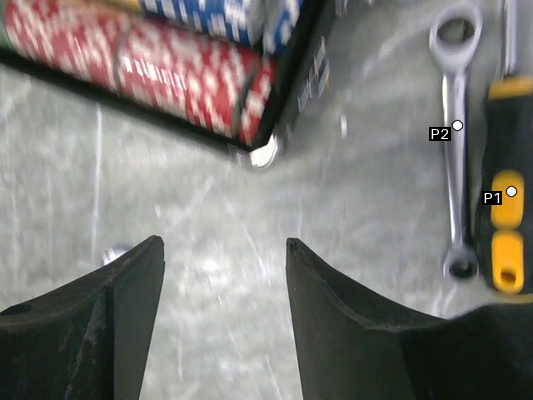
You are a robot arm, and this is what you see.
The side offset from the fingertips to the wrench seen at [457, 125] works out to 0.115 meters right.
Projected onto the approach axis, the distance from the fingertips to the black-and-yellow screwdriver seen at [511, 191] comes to 0.024 meters.
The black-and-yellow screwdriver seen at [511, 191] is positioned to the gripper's right.
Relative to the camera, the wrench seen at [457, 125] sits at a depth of 0.179 meters.
